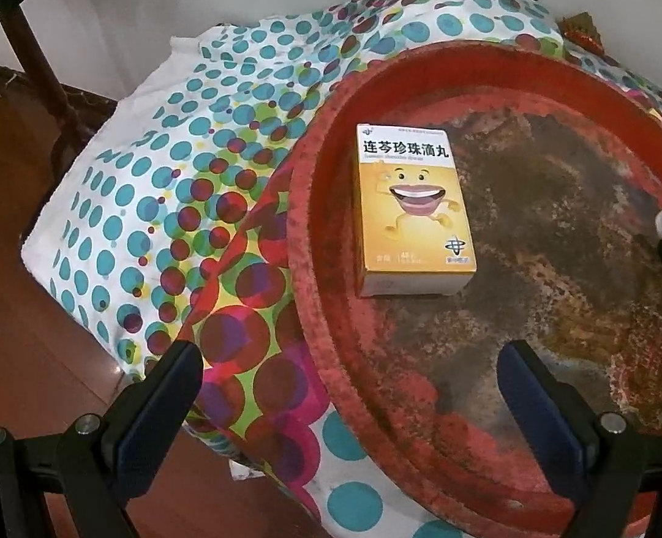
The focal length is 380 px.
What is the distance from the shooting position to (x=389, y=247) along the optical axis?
0.160 m

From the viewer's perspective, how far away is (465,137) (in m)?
0.230

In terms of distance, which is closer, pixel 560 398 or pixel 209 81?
pixel 560 398

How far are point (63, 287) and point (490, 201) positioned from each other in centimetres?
40.4

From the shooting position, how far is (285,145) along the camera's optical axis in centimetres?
35.0

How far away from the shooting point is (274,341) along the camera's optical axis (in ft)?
0.569

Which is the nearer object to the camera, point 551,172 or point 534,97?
point 551,172

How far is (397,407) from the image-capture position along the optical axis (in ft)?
0.528

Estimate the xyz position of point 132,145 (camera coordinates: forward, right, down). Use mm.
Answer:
(370, -227, -134)

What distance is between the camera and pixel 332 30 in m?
0.427

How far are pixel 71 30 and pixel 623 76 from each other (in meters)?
1.252

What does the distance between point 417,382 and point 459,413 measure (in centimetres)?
2.5

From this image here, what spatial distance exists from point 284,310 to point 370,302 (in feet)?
0.136

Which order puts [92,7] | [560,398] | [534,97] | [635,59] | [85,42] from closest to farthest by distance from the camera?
[560,398], [534,97], [635,59], [92,7], [85,42]

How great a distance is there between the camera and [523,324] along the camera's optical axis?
0.177m

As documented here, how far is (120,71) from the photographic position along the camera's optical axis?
0.805 m

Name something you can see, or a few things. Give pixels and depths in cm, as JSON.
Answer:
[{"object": "polka-dot cloth", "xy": [155, 215], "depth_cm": 32.6}]

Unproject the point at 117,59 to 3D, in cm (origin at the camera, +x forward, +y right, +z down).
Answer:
(76.5, -57.2, -53.3)
